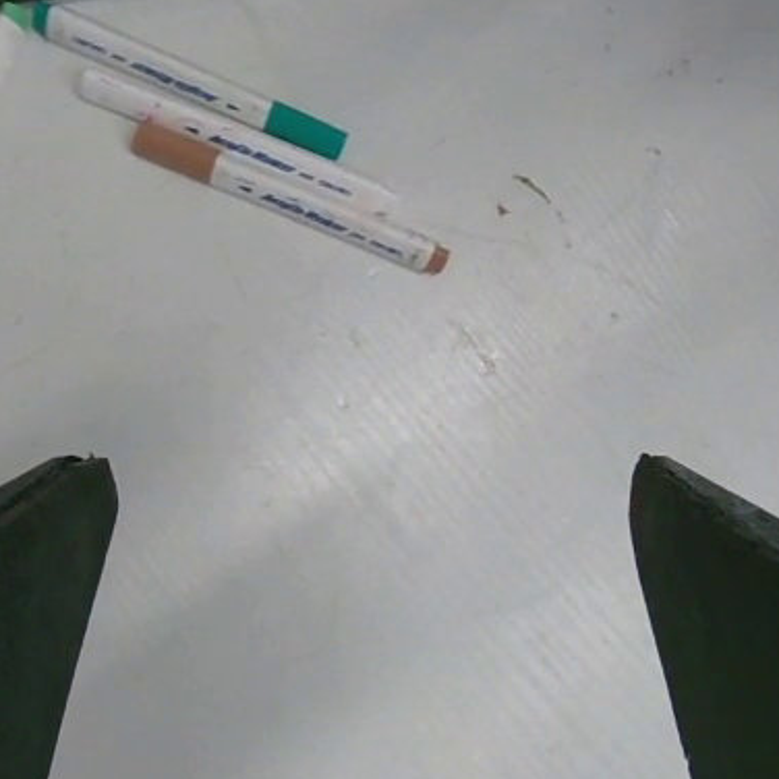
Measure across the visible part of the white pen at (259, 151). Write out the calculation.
Physical span ≈ 12.4 cm
Opposite edges: (79, 79), (392, 205)
Apparent span = √((392 − 79)² + (205 − 79)²) = 337 px
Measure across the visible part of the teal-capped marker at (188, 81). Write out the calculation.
Physical span ≈ 12.3 cm
Opposite edges: (32, 13), (342, 149)
Apparent span = √((342 − 32)² + (149 − 13)²) = 339 px
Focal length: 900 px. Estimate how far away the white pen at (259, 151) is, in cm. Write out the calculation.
Distance from the camera = focal length × physical span ÷ apparent span = 900 × 12.4 ÷ 337 = 33.1 cm
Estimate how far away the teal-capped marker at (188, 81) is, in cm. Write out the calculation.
Distance from the camera = focal length × physical span ÷ apparent span = 900 × 12.3 ÷ 339 = 32.7 cm
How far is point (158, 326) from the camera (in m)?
0.326
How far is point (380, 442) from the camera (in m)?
0.334
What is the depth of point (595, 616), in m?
0.340
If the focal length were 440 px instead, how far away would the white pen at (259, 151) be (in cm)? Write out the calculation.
Distance from the camera = focal length × physical span ÷ apparent span = 440 × 12.4 ÷ 337 = 16.2 cm
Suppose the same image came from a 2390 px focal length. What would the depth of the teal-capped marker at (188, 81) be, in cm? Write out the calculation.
Distance from the camera = focal length × physical span ÷ apparent span = 2390 × 12.3 ÷ 339 = 86.7 cm
